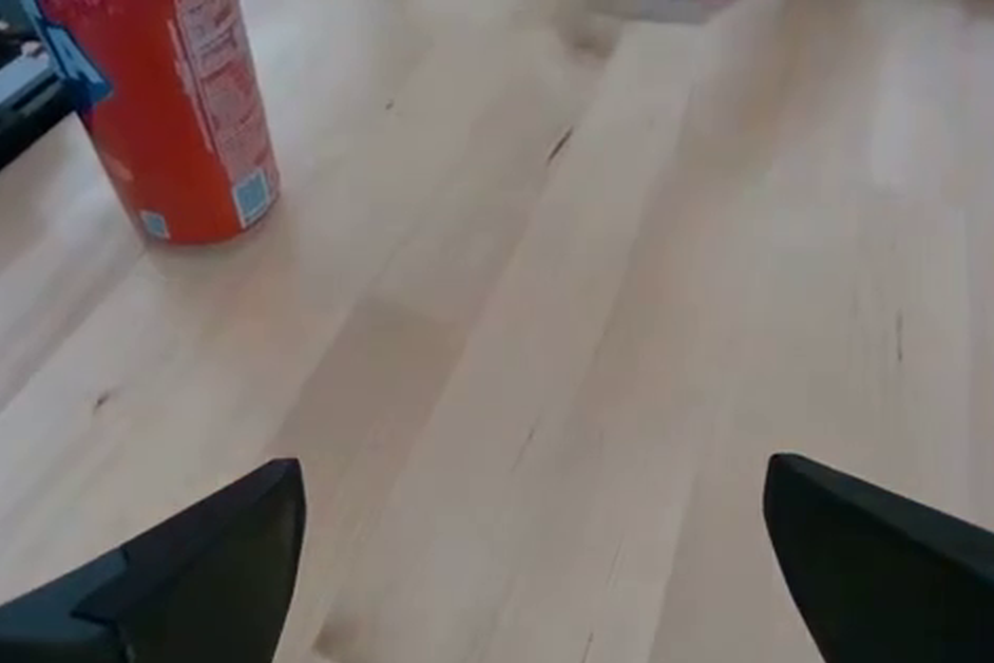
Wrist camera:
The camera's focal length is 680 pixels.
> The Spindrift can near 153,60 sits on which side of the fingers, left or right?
Going by the photo, left.
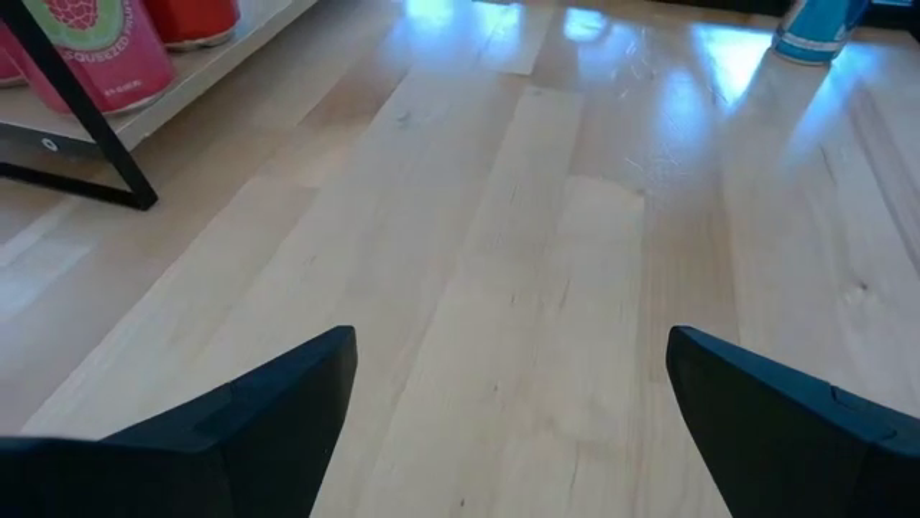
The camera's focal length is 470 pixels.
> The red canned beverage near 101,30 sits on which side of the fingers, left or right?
Going by the photo, left.
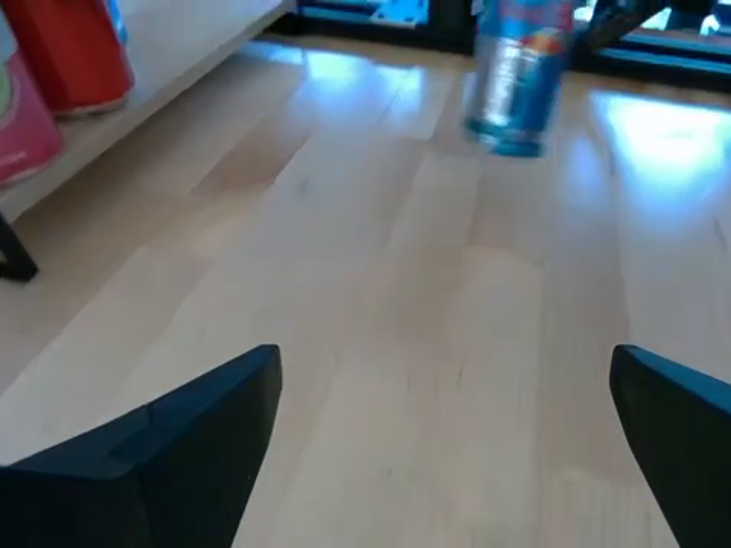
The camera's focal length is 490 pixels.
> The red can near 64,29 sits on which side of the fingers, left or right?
Going by the photo, left.
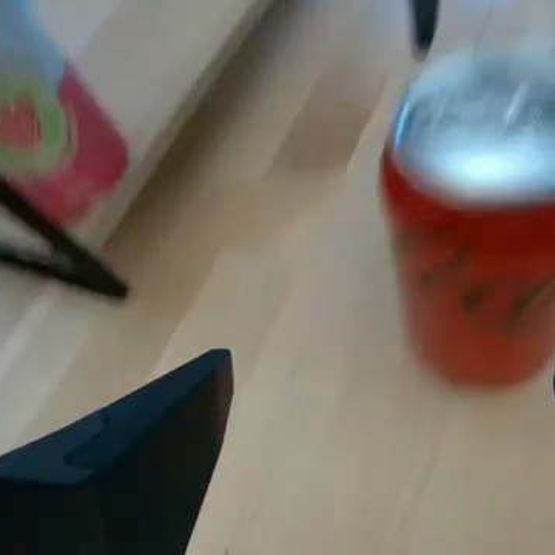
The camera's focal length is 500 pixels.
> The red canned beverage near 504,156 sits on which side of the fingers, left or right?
Going by the photo, right.
